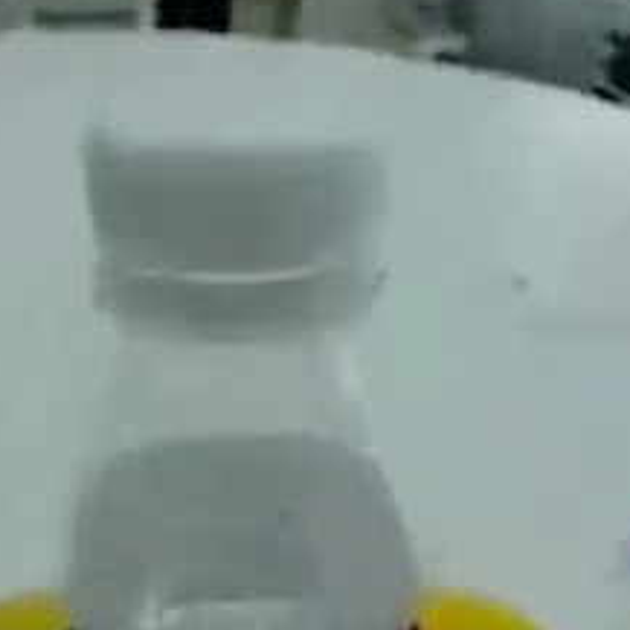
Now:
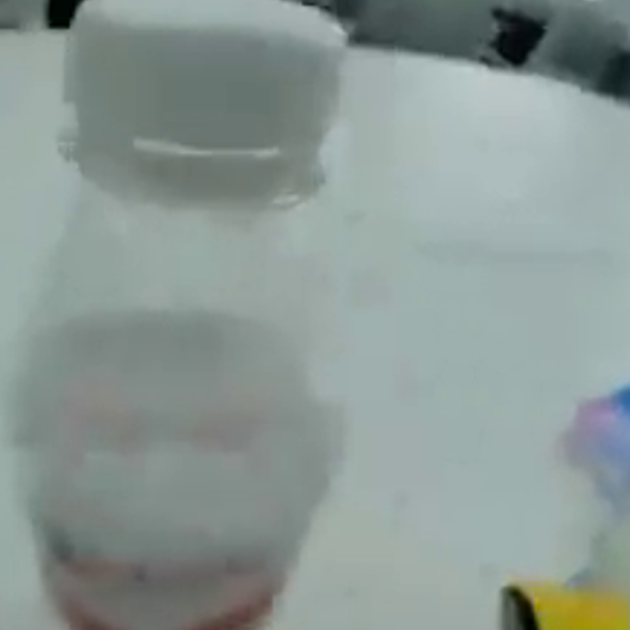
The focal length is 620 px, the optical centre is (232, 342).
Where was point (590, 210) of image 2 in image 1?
out of view
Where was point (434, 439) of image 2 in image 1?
[492, 540]
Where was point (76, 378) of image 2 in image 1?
moved
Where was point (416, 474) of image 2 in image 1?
[467, 579]
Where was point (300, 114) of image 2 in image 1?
moved
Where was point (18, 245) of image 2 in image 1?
[90, 277]
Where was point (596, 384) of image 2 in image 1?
out of view
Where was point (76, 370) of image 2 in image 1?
moved
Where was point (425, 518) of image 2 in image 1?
out of view
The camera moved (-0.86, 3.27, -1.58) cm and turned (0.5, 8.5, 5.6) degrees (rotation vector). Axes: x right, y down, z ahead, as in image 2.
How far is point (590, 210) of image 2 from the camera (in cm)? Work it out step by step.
In image 1: out of view, so can't triangulate
Depth by eye ≈ 51.7 cm
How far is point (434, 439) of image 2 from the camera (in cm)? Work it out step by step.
In image 1: (492, 540)
Lens distortion: too large to triangulate
Depth by eye ≈ 26.4 cm
